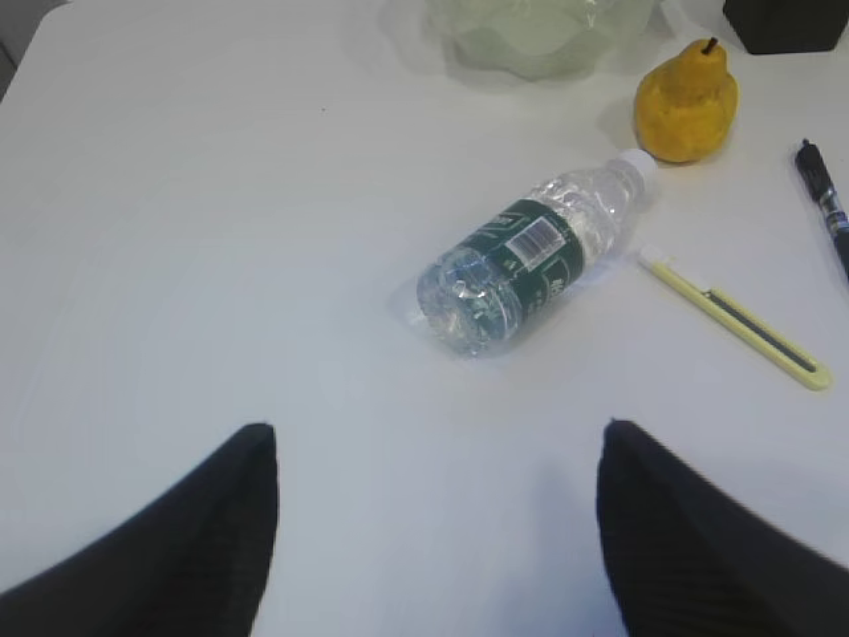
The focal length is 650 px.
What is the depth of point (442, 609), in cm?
29.9
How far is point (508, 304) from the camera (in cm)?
34.5
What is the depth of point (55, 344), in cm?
39.3
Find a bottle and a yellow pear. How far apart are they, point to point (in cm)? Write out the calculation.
Bottle: pixel (511, 266), depth ≈ 34.8 cm
Yellow pear: pixel (685, 106), depth ≈ 43.5 cm
Offset in the image plane ≈ 16.7 cm
Depth offset = 43.5 - 34.8 = 8.7 cm
Straight-line distance = √(offset in the image plane² + depth offset²) = √(16.7² + 8.7²) = 18.8 cm
